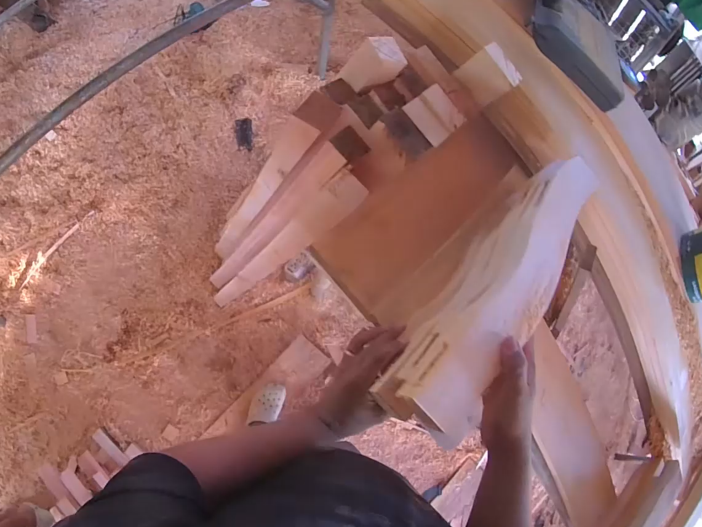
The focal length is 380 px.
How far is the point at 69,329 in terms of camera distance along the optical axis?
1210 millimetres

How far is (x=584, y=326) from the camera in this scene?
1.884 m

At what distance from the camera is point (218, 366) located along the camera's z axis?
134.9 cm

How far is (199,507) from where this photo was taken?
223mm

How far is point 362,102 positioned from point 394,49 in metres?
0.101

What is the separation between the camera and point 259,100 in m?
1.675

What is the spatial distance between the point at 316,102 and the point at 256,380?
111.6 cm

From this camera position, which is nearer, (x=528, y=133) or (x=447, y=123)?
(x=447, y=123)

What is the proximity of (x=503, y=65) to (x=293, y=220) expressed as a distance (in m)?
0.460

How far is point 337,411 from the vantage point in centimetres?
44.6

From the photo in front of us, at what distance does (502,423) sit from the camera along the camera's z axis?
1.196 ft

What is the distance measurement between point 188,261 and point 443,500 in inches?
60.70

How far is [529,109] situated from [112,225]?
1543mm

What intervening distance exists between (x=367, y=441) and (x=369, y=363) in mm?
1115

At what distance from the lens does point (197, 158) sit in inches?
59.78

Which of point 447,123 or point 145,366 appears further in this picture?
point 145,366

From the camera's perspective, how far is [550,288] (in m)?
0.413

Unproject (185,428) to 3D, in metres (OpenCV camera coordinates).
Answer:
(-0.596, 0.635, 1.234)

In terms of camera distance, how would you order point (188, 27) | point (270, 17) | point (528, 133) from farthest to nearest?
point (270, 17)
point (188, 27)
point (528, 133)

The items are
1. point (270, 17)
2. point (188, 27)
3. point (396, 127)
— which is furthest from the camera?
point (270, 17)

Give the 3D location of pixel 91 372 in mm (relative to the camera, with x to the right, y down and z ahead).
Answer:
(-1004, 449, 1195)

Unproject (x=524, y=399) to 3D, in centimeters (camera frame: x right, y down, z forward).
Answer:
(19.3, 13.9, 35.7)

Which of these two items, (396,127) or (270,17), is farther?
(270,17)
